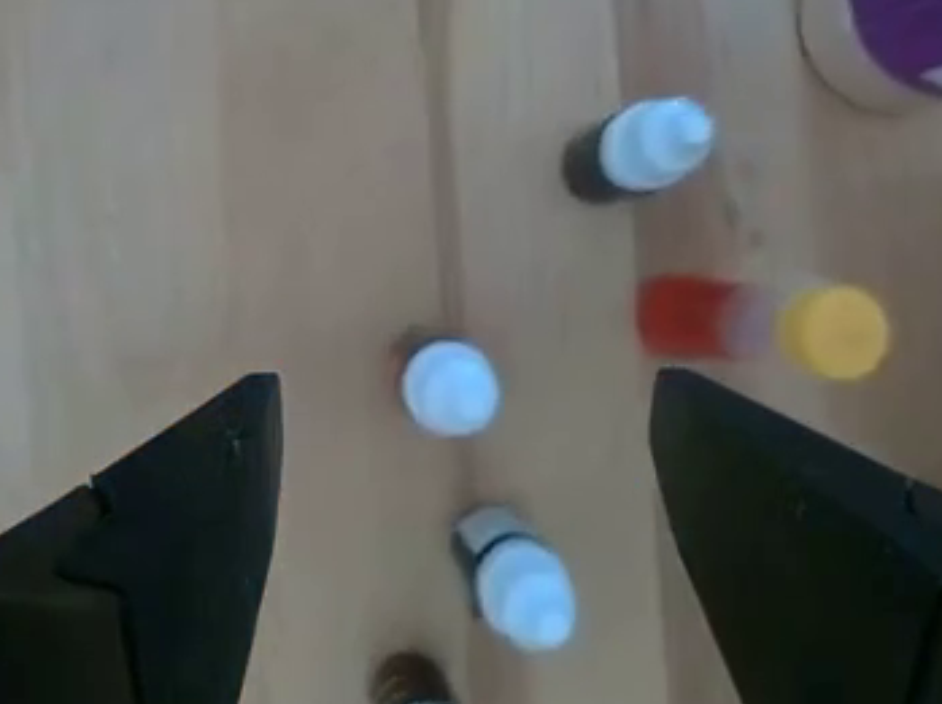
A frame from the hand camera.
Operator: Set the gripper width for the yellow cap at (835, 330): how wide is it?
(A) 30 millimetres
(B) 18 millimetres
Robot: (B)
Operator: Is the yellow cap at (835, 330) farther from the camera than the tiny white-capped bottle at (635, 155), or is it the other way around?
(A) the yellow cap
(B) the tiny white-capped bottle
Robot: (B)
